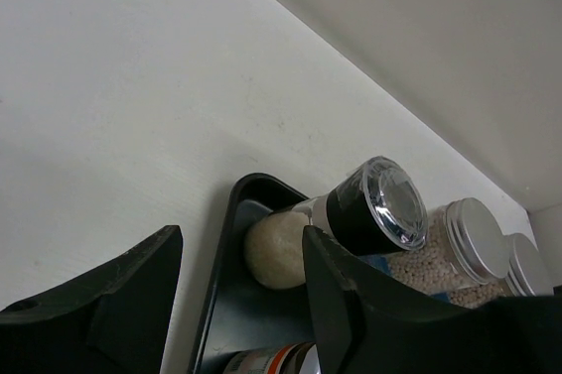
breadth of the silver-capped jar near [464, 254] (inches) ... 2.2
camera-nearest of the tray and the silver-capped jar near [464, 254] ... silver-capped jar
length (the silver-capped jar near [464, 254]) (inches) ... 3.1
